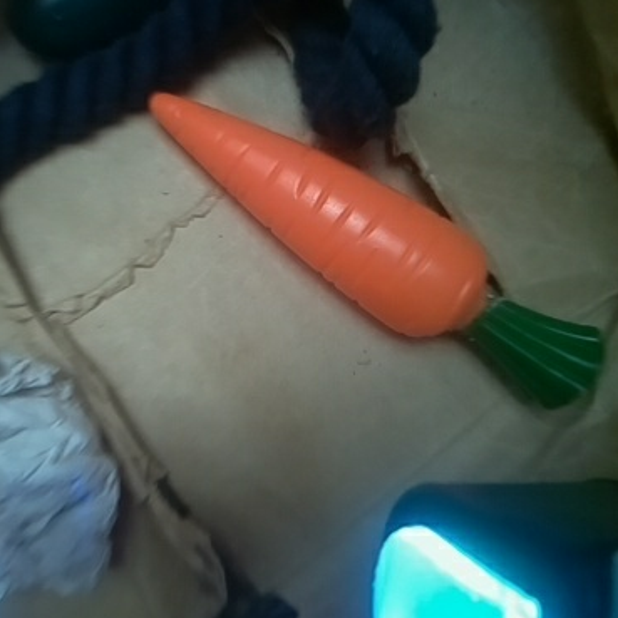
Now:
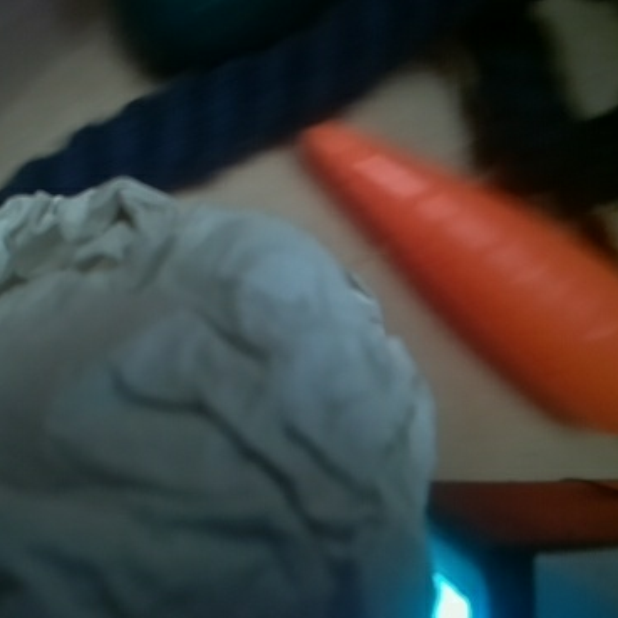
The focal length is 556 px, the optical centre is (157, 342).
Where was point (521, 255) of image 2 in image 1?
[339, 181]
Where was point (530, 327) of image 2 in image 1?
[343, 235]
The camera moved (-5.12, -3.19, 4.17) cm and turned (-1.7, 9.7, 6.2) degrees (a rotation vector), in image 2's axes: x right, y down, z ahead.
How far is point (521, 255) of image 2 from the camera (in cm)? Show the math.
Same point in image 1: (339, 181)
Lens distortion: too large to triangulate
Estimated depth ≈ 10.1 cm
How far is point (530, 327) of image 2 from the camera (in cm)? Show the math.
Same point in image 1: (343, 235)
Lens distortion: too large to triangulate
Estimated depth ≈ 10.2 cm
